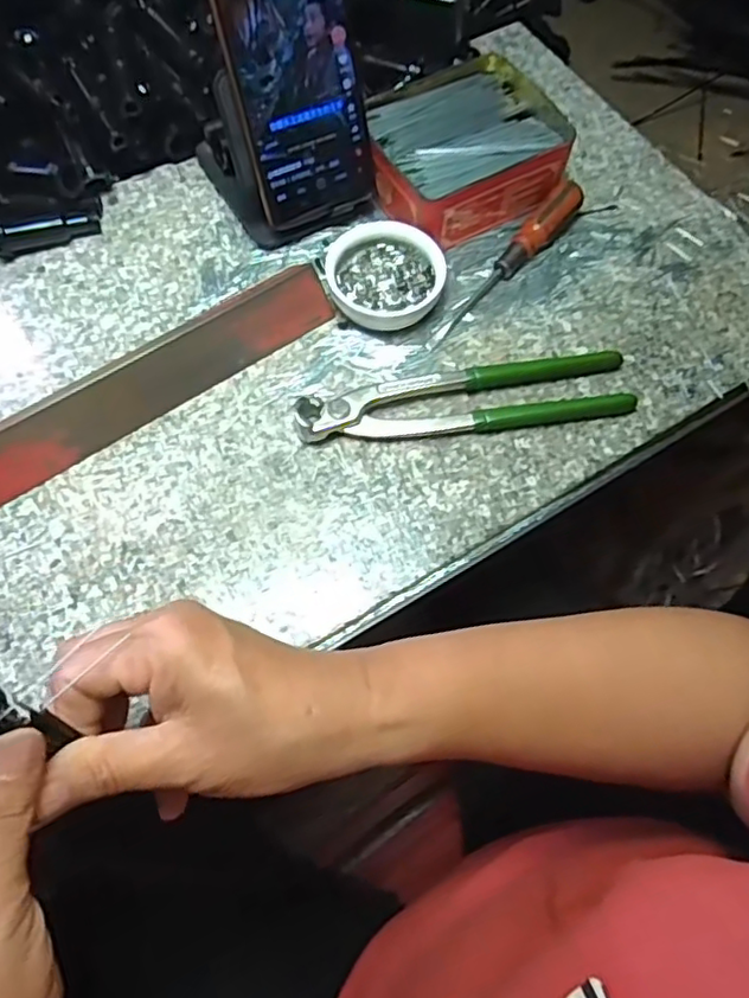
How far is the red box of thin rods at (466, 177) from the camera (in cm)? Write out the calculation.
Opposite edges: (377, 201), (572, 124)
True size ≈ 14.1 cm
Size in the image = sqrt((572 - 377)^2 + (201 - 124)^2) = 210 px
Focal length ≈ 700 px
Depth = focal length * true size / size in the image = 700 * 14.1 / 210 = 47.0 cm
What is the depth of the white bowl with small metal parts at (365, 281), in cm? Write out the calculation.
Opposite edges: (324, 274), (447, 274)
True size ≈ 7.7 cm
Size in the image = 447 - 324 = 123 px
Depth = focal length * true size / size in the image = 700 * 7.7 / 123 = 43.8 cm
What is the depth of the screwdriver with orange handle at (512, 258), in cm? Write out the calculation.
Opposite edges: (581, 187), (431, 346)
True size ≈ 14.1 cm
Size in the image = sqrt((581 - 431)^2 + (346 - 187)^2) = 219 px
Depth = focal length * true size / size in the image = 700 * 14.1 / 219 = 45.1 cm
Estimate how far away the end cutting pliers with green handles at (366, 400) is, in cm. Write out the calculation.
Opposite edges: (301, 439), (633, 395)
True size ≈ 19.7 cm
Size in the image = sqrt((633 - 301)^2 + (439 - 395)^2) = 335 px
Depth = focal length * true size / size in the image = 700 * 19.7 / 335 = 41.2 cm
